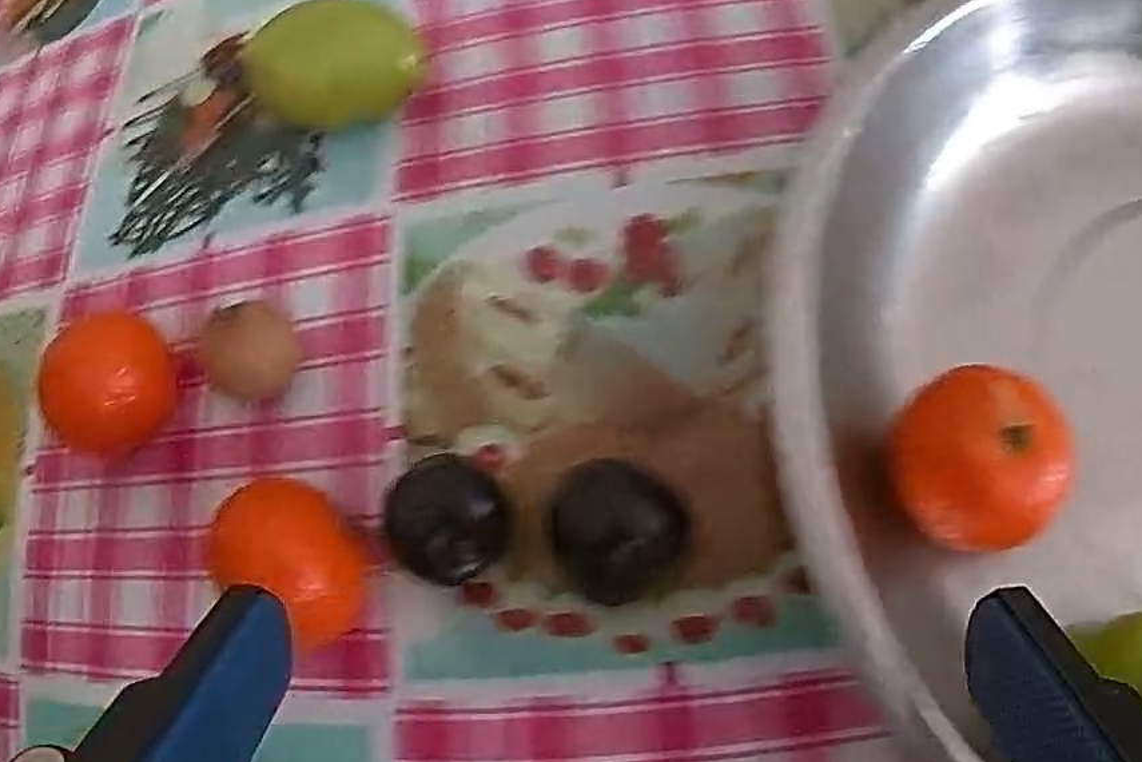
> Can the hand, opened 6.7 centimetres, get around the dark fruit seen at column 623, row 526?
Yes.
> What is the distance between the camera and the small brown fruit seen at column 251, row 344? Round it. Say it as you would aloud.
Eighteen centimetres.
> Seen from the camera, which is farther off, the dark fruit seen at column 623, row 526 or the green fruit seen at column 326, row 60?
The green fruit.
